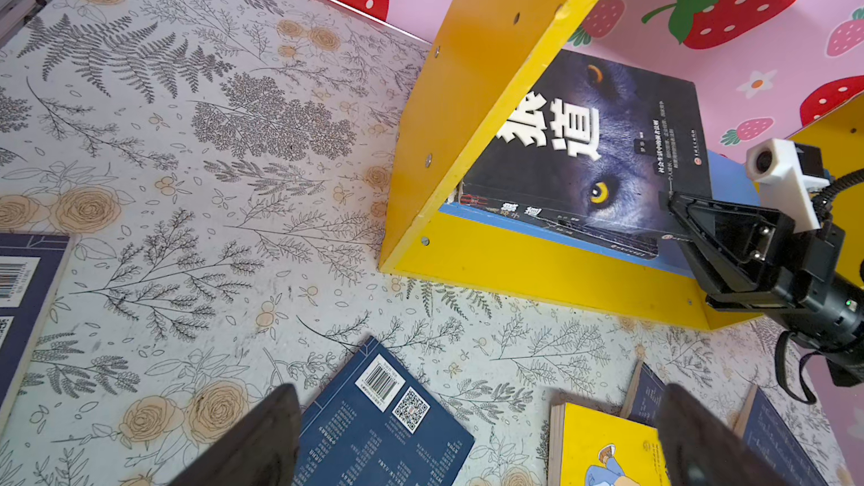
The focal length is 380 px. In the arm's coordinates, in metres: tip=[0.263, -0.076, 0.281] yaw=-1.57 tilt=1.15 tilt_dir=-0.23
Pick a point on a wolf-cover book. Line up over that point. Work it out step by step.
Wolf-cover book: pixel (593, 148)
Spot straight below the gripper: (319, 460)
Gap right in the image ≈ 0.146 m
Gap up in the image ≈ 0.195 m
Image right, in the arm's axes = (cos(yaw), sin(yaw)) = (cos(-1.57), sin(-1.57)) = (0.001, -1.000)
Image up, in the arm's axes = (-sin(yaw), cos(yaw)) = (1.000, 0.001)
Move = gap right * image right + gap up * image up = 0.146 * (0.001, -1.000) + 0.195 * (1.000, 0.001) = (0.195, -0.146) m
Target = tip + move = (0.263, -0.076) + (0.195, -0.146) = (0.458, -0.222) m
Distance to move = sqrt(0.195^2 + (-0.146)^2) = 0.244 m
Already lined up (within 0.02 m)? 0.244 >= 0.02, so no
